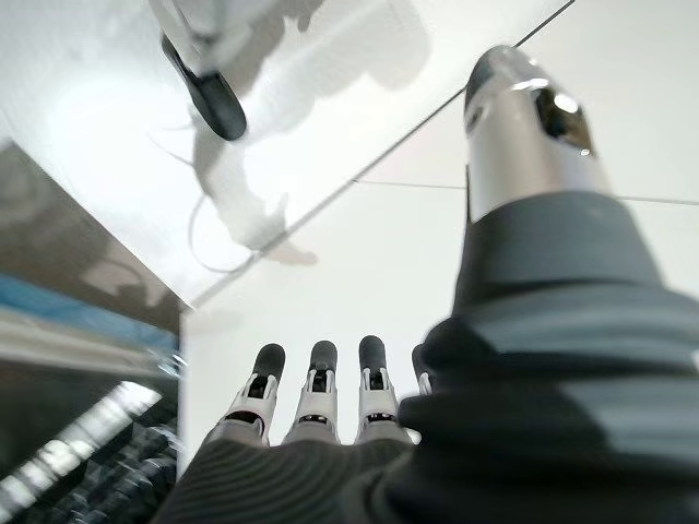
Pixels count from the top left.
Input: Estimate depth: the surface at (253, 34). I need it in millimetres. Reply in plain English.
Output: I'd estimate 516 mm.
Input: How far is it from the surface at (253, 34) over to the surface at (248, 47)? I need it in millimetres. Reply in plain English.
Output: 21 mm
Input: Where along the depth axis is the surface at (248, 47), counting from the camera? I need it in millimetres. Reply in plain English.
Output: About 516 mm.
